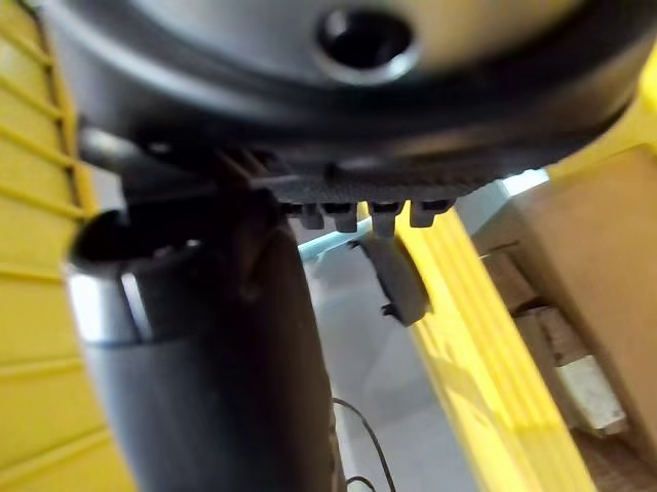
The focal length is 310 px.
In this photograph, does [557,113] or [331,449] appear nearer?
[557,113]

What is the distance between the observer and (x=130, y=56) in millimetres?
45

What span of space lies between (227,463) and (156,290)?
3.4 cm

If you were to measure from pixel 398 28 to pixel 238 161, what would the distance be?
3.4 centimetres

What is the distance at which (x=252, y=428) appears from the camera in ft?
0.184

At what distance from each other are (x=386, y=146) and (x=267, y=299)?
3.5 cm

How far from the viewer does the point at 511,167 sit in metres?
0.061

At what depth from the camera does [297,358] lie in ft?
0.214

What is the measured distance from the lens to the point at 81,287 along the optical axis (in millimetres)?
46

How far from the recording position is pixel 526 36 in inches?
1.72

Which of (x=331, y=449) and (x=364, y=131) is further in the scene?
(x=331, y=449)

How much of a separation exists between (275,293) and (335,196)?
0.030 m

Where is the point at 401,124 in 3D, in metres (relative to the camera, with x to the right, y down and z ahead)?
(0.011, -0.021, 0.051)

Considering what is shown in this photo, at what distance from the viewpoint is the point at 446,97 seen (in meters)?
0.048

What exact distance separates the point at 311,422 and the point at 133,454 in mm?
33

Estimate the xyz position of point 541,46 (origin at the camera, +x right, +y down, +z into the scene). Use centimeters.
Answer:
(3.0, -3.0, 4.4)

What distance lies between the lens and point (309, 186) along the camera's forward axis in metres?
0.069

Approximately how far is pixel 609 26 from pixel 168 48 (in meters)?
0.064

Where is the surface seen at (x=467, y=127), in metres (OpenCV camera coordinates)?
(0.022, -0.020, 0.051)

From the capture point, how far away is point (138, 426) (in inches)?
2.02
